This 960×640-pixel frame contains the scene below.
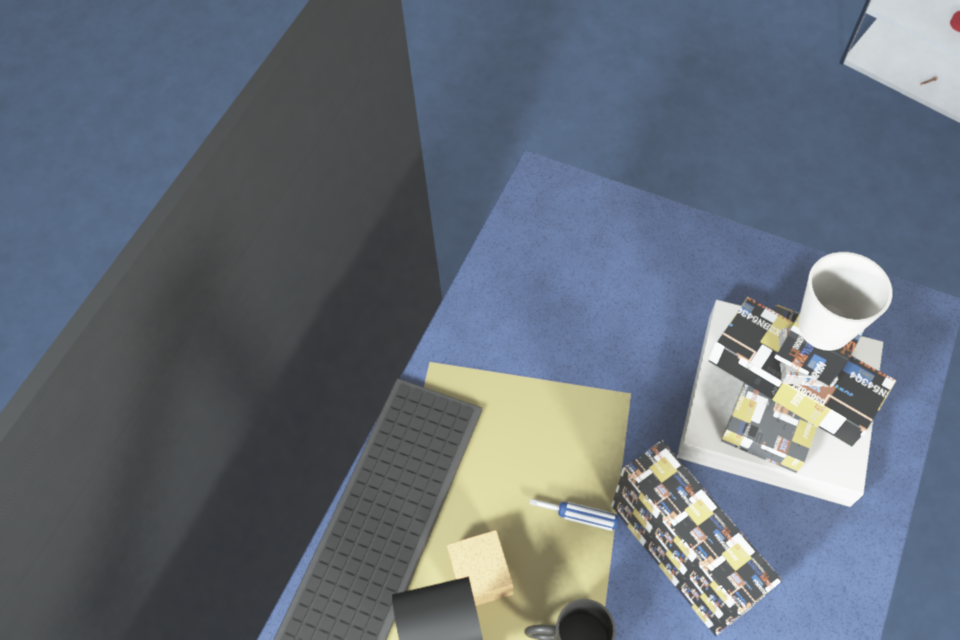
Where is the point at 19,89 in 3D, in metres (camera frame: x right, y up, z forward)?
(-1.342, 0.672, 2.704)

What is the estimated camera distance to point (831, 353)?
1.063 metres

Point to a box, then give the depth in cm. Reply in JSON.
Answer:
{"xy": [482, 566], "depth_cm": 114.5}

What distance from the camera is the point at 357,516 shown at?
1.217 m

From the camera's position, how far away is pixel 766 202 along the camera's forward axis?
2.431m

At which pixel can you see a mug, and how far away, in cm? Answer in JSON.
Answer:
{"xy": [577, 623], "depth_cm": 115.7}

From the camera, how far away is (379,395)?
6.452ft

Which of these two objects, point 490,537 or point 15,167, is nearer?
point 490,537

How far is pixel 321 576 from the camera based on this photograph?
3.877ft

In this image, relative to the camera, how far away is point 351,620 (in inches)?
45.46

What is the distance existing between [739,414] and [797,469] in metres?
0.099

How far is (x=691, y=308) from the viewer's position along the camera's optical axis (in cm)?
136.9

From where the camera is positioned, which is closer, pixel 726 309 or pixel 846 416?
pixel 846 416

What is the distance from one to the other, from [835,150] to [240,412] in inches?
72.27

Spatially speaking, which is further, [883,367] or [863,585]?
[883,367]

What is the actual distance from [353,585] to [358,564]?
0.026m

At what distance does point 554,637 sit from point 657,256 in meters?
0.590

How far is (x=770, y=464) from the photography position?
119.6 cm

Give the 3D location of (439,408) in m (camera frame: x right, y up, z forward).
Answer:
(-0.056, -0.123, 1.286)
